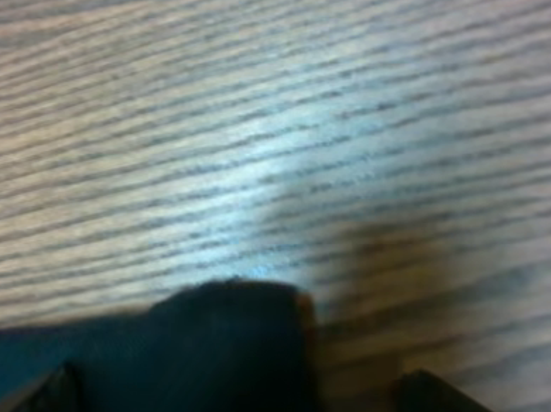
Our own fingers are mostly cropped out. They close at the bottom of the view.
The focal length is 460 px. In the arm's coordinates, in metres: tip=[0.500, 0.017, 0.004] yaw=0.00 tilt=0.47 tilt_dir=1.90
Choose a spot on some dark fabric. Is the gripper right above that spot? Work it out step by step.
Dark fabric: at (202, 408)
Spot straight below the gripper: (241, 377)
Gap right in the image ≈ -0.009 m
Gap up in the image ≈ -0.007 m
Image right, in the arm's axes = (cos(yaw), sin(yaw)) = (cos(0.00), sin(0.00)) = (1.000, 0.000)
Image up, in the arm's axes = (-sin(yaw), cos(yaw)) = (0.000, 1.000)
Move = gap right * image right + gap up * image up = -0.009 * (1.000, 0.000) + (-0.007) * (0.000, 1.000) = (-0.009, -0.007) m
Goal = tip + move = (0.500, 0.017) + (-0.009, -0.007) = (0.491, 0.010) m
Length of the move = sqrt((-0.009)^2 + (-0.007)^2) = 0.011 m
Lined up (within 0.02 m)? 0.011 < 0.02, so yes
